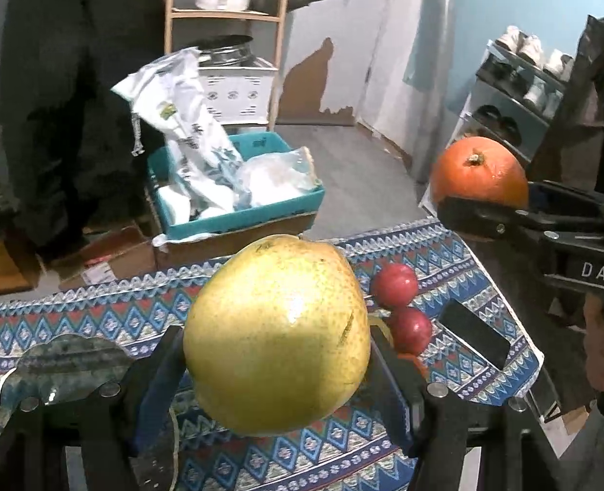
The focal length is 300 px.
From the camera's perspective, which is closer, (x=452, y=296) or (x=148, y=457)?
(x=148, y=457)

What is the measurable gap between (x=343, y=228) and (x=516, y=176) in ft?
3.358

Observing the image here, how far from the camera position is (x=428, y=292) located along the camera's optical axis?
0.508m

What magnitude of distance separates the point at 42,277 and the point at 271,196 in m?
0.773

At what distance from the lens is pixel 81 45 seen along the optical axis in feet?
1.049

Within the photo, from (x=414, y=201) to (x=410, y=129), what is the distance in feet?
1.810

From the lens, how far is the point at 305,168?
61.0cm

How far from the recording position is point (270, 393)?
3.11 inches

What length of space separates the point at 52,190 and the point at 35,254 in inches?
17.36

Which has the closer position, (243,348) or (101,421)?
(101,421)

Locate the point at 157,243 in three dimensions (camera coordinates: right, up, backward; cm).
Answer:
(-26.9, 0.5, -51.5)

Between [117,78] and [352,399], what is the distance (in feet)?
2.133

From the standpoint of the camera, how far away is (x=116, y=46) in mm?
380

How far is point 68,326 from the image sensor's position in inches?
11.86

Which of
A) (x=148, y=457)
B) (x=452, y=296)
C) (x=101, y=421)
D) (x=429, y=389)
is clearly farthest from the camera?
(x=452, y=296)

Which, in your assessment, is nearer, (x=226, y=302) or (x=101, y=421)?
(x=101, y=421)

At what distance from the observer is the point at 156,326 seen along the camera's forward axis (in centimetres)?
33.9

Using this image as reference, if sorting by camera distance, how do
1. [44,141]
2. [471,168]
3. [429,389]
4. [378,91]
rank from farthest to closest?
1. [378,91]
2. [44,141]
3. [471,168]
4. [429,389]

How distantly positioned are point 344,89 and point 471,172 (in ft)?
6.124

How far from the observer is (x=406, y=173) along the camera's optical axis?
1.632 metres

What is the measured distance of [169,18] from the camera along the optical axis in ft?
1.617

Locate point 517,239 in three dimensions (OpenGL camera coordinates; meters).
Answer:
(0.103, 0.003, -0.115)

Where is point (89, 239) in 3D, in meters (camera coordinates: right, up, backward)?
(-0.600, 0.019, -0.697)
